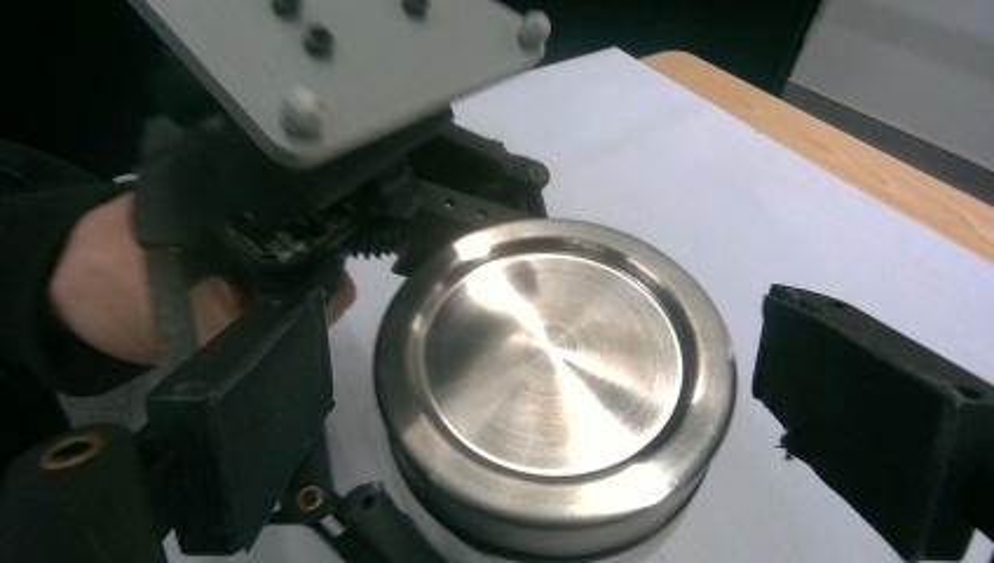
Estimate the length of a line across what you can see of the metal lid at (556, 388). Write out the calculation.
Physical size ≈ 6.7 cm
Opposite edges: (378, 388), (732, 388)
Apparent size = 732 − 378 = 354 px
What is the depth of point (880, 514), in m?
0.068
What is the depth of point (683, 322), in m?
0.114
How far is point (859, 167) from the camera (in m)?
0.450
